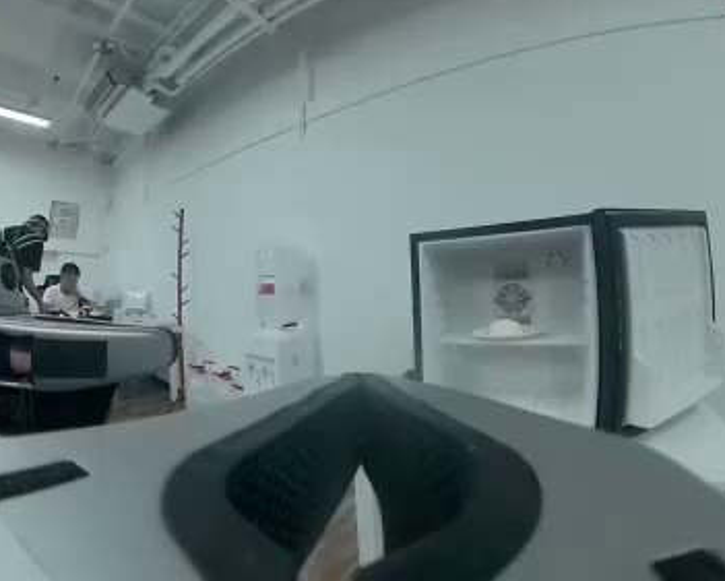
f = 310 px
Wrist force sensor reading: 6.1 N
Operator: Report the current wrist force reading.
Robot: The wrist force sensor reads 6.1 N.
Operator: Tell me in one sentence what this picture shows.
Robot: It shows an indoor workspace with an open mini fridge, a water dispenser, a coat stand and two people in the background.
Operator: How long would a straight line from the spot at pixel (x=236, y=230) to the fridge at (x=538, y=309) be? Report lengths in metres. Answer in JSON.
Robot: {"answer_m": 1.94}
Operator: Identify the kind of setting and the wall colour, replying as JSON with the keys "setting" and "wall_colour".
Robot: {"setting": "indoor office or lab", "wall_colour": "white"}
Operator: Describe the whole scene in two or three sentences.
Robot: A small fridge with a dark frame stands open on the right, with a white item on a plate on its shelf. A water dispenser and a reddish coat stand are against the pale wall, and two people are at a work area on the far left. A grey and black piece of the robot's own equipment fills the foreground.
